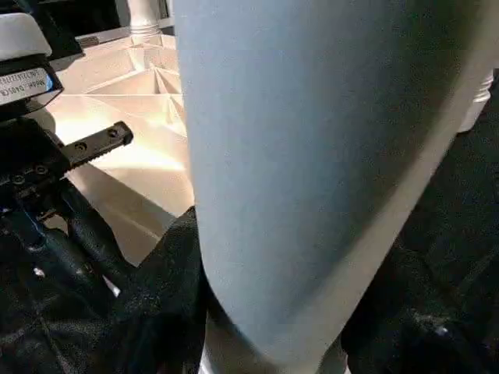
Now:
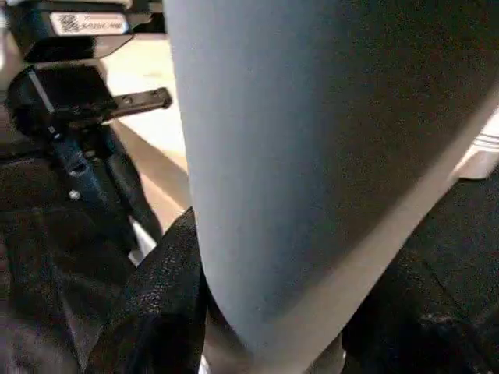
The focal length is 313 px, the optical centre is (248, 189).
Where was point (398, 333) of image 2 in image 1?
on the gripper
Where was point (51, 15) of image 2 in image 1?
out of view
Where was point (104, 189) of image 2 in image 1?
[72, 255]
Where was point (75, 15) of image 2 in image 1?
out of view
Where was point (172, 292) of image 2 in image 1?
on the gripper
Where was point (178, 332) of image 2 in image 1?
on the gripper
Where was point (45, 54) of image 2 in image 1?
out of view
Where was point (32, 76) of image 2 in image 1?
out of view
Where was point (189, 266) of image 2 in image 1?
on the gripper
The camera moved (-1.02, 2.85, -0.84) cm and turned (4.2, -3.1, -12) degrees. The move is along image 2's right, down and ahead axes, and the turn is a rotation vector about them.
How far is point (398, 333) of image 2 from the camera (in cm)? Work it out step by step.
Match in image 1: it moves with the camera, so can't triangulate
Depth by eye ≈ 6.6 cm
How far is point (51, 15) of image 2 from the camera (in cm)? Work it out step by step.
Match in image 1: out of view, so can't triangulate
Depth by eye ≈ 13.9 cm
